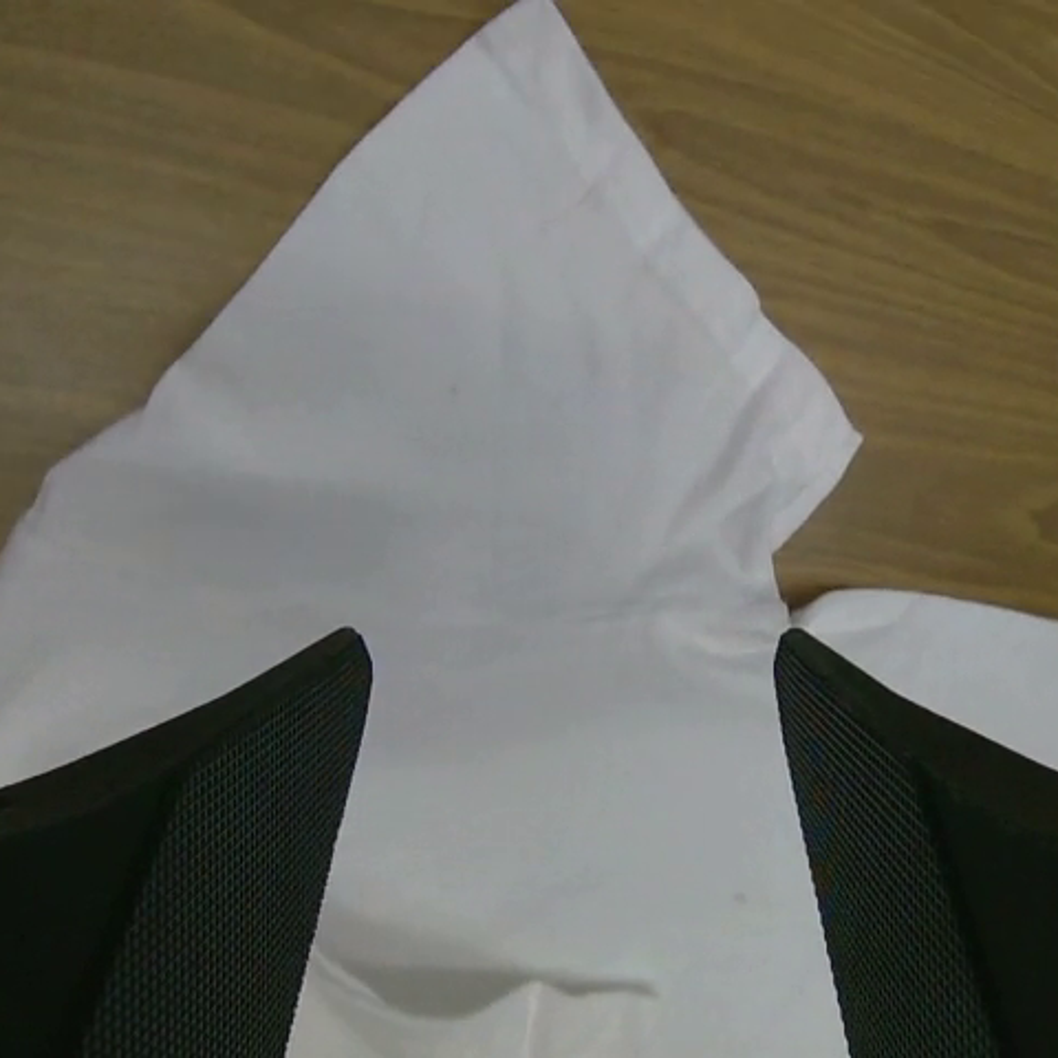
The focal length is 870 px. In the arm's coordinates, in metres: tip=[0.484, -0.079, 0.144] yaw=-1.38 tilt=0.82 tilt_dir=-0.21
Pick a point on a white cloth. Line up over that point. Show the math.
White cloth: pixel (497, 428)
Spot straight below the gripper: (428, 551)
Offset right in the image ~ 0.022 m
Offset up in the image ~ 0.036 m
Image right, in the arm's axes = (cos(yaw), sin(yaw)) = (cos(-1.38), sin(-1.38)) = (0.190, -0.982)
Image up, in the arm's axes = (-sin(yaw), cos(yaw)) = (0.982, 0.190)
Move = offset right * image right + offset up * image up = 0.022 * (0.190, -0.982) + 0.036 * (0.982, 0.190) = (0.040, -0.015) m
New position = tip + move = (0.484, -0.079) + (0.040, -0.015) = (0.524, -0.094) m
Length of the move = sqrt(0.040**2 + (-0.015)**2) = 0.043 m
Already lined up (within 0.02 m)? 0.043 >= 0.02, so no
